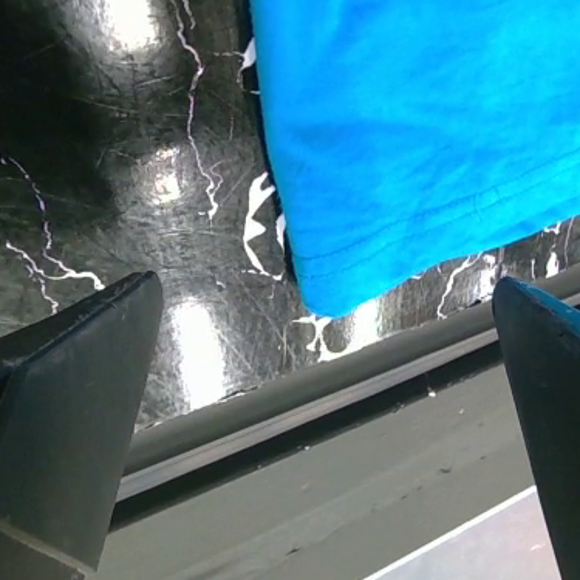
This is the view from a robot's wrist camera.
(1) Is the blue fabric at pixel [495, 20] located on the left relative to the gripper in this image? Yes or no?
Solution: no
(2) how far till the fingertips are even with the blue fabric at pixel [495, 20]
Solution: 7.7 centimetres from the fingertips.
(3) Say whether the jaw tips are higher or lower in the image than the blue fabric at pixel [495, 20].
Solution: The jaw tips are lower in the image.
